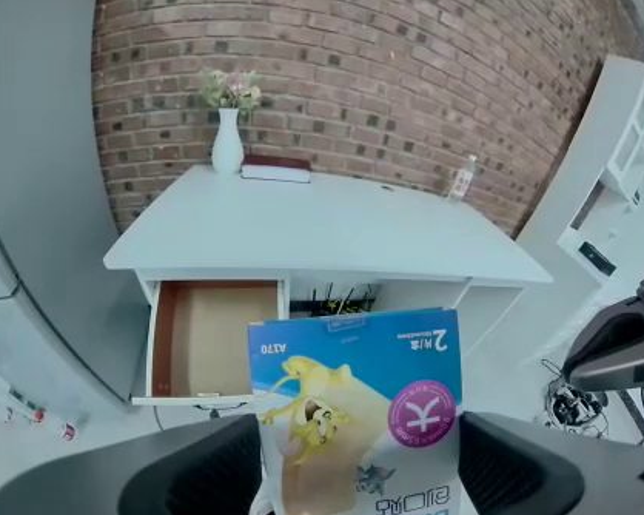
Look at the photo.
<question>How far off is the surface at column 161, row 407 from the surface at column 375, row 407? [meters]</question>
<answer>1.220</answer>
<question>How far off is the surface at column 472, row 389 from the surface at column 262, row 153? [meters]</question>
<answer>1.587</answer>
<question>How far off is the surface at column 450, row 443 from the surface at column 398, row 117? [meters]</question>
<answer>1.111</answer>
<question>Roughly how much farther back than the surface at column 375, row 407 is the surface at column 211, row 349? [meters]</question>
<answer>0.504</answer>
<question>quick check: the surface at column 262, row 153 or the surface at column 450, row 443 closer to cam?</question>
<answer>surface at column 450, row 443</answer>
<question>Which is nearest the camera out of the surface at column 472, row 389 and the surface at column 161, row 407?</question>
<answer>surface at column 161, row 407</answer>
